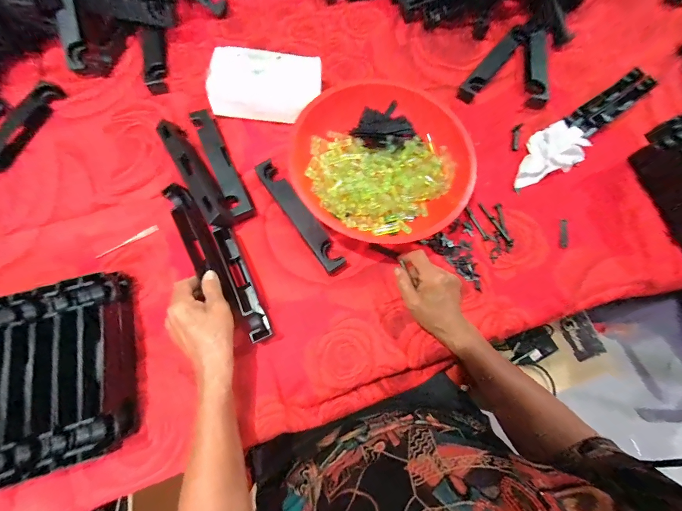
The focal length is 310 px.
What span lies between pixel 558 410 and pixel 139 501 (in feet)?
2.509

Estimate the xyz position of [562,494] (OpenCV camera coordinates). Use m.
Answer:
(0.167, 0.180, 0.231)

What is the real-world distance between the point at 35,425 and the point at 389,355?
39.2 cm

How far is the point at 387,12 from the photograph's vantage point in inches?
22.90

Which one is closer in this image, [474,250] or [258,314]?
[258,314]

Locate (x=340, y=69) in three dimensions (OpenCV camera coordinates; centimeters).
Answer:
(-0.1, -34.3, 56.5)

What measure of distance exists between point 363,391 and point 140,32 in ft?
2.313

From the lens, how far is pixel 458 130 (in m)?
0.437

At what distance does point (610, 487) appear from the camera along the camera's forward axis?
29.0cm

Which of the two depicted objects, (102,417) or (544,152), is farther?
(544,152)

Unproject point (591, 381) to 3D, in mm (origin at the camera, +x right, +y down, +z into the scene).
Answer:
(728, 365, 890)

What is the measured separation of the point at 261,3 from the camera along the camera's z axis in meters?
0.591

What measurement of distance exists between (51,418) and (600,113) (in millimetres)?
870

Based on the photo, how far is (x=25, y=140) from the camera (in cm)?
47.5

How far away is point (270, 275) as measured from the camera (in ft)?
1.386

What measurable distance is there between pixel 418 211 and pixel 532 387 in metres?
0.260

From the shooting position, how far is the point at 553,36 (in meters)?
0.571

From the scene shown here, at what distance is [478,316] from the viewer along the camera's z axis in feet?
1.434

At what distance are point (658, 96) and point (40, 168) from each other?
1096mm

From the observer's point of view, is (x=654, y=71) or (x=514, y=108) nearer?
(x=514, y=108)

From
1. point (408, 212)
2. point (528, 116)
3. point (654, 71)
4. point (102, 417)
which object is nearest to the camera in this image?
point (102, 417)

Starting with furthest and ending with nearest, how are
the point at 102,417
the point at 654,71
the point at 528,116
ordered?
1. the point at 654,71
2. the point at 528,116
3. the point at 102,417

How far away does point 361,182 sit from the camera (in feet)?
1.421
